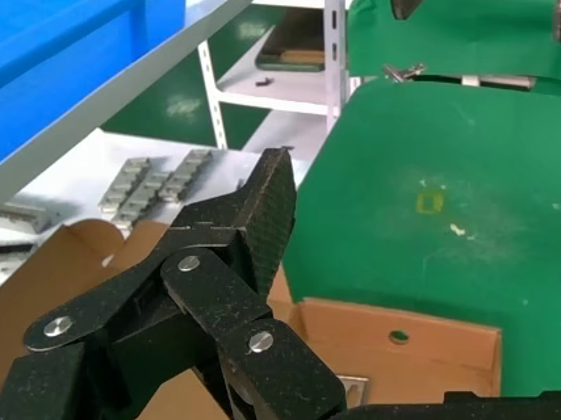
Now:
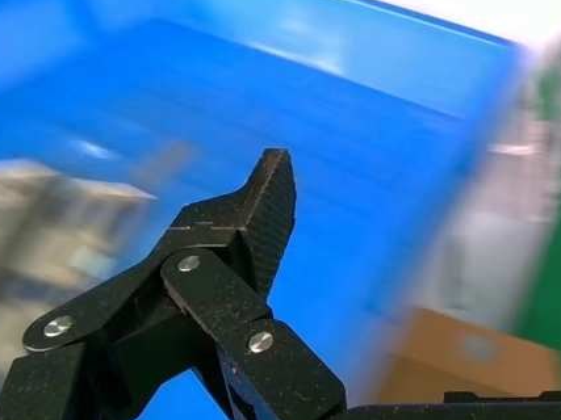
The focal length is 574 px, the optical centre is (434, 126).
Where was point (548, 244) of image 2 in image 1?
[314, 170]
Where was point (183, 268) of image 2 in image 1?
on the gripper
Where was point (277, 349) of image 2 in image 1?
on the gripper
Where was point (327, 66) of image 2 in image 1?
out of view
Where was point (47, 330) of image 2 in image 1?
on the gripper
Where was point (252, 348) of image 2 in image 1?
on the gripper
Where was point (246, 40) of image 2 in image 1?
out of view
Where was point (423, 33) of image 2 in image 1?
out of view
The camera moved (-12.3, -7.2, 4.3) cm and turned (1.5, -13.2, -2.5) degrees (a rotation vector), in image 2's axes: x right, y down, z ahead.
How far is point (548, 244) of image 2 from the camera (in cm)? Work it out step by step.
Match in image 1: (314, 170)
Lens distortion: small
Corrected for the turn = (314, 170) rotated by (-1.5, 13.2, 2.5) degrees = (446, 182)
Parallax in x = 446 − 548 = -102 px
Pixels from centre = 446 − 434 = 12 px
Depth = (focal length × move right − pixels from centre × move ahead) / parallax = (574 × (-12.3) − 12 × 4.3) / (-102) = (-7060.2 − 51.6) / (-102) = -7111.8 / (-102) = 69.7 cm
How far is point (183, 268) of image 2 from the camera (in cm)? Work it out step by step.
Match in image 1: it moves with the camera, so can't triangulate
Estimated depth ≈ 10.6 cm
